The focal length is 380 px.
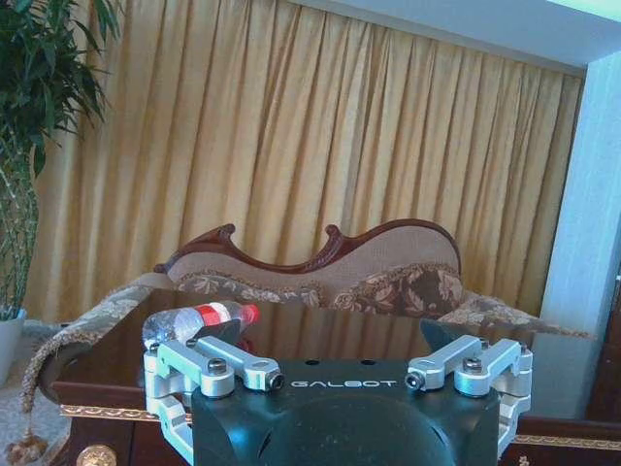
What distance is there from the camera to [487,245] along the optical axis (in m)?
2.865

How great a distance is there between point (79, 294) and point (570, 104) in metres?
3.751

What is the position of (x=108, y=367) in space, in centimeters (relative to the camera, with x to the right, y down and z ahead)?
(-25.3, 16.0, 46.9)

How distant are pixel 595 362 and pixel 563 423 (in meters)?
0.387

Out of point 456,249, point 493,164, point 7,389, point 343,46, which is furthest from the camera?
point 493,164

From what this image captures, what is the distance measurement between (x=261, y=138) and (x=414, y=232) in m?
1.168

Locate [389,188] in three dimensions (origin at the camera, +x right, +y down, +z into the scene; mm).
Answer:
(552, -354, 2737)

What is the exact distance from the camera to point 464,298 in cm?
198.7

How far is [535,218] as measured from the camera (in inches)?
115.65

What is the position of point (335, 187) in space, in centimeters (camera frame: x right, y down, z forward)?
(15.5, -34.2, 260.2)

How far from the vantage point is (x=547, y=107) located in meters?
2.887

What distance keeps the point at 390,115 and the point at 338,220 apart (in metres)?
0.834

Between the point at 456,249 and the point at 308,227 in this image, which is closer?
the point at 456,249

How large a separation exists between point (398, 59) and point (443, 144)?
0.673m

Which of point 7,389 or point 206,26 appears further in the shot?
point 206,26

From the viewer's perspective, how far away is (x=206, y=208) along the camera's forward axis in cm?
250.6

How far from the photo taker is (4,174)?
5.400 ft

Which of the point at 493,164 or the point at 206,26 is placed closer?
the point at 206,26

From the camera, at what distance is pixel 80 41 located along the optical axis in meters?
2.219

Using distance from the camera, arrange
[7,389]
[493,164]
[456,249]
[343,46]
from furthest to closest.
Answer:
[493,164] → [343,46] → [456,249] → [7,389]

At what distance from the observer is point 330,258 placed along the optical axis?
6.987 feet

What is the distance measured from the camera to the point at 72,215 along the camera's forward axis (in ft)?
7.661

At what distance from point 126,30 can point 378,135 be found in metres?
1.725
